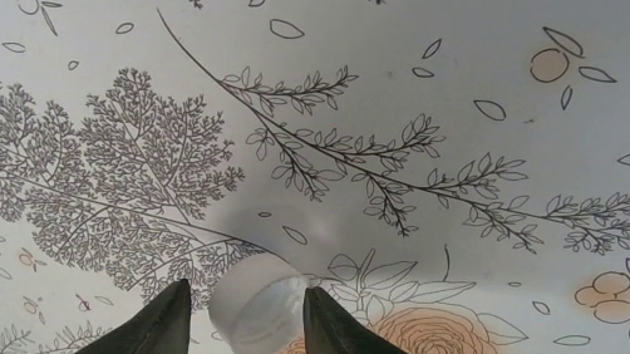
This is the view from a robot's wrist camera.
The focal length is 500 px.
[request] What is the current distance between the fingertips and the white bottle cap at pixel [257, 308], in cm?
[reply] 0.6cm
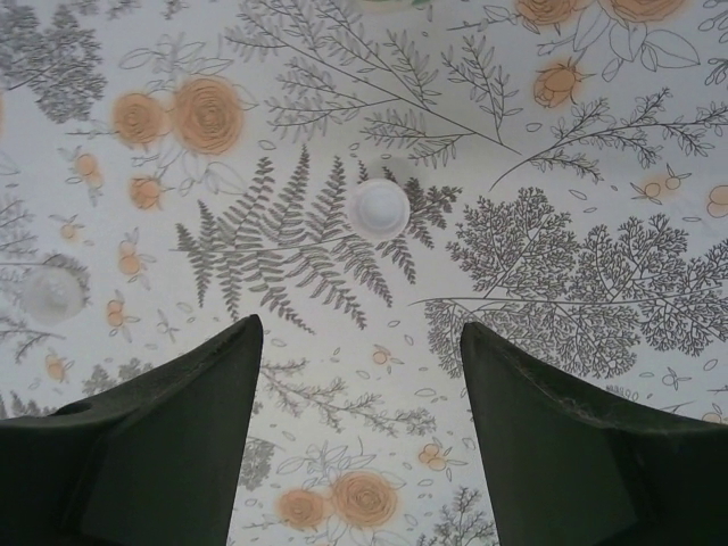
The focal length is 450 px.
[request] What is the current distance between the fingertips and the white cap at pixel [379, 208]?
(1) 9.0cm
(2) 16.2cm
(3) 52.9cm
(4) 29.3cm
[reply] (1) 9.0cm
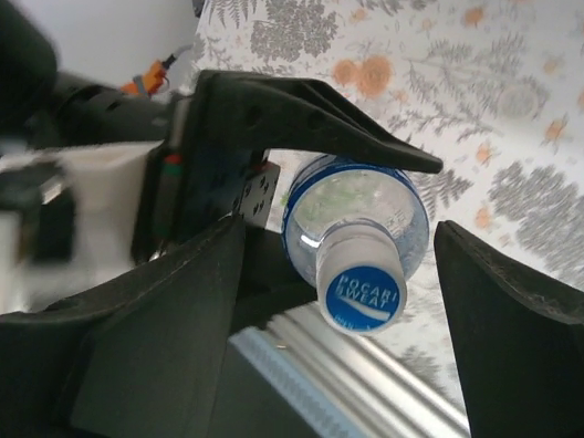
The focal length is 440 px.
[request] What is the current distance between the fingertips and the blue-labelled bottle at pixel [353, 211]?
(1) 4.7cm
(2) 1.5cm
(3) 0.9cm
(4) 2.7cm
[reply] (4) 2.7cm
